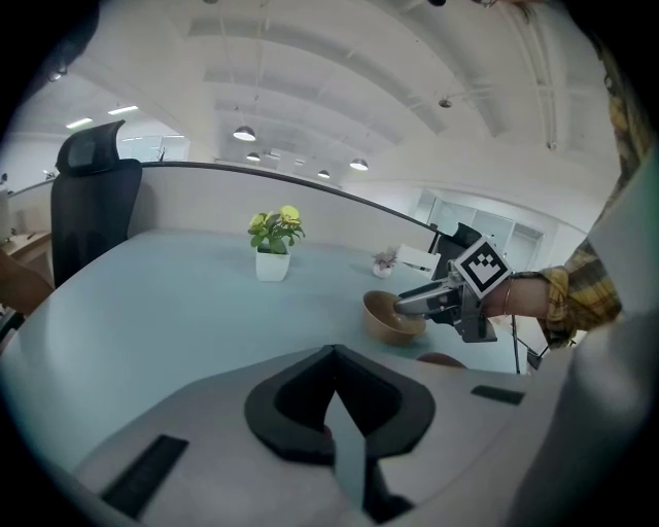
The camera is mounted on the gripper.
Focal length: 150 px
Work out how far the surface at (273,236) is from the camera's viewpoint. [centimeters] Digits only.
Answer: 28.1
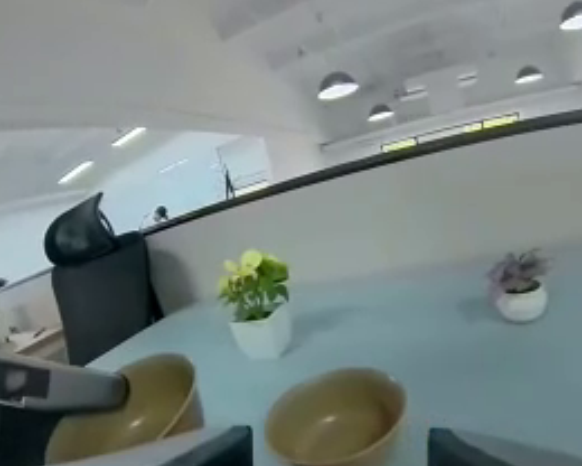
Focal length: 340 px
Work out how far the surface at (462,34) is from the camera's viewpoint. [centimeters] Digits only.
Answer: 454.3
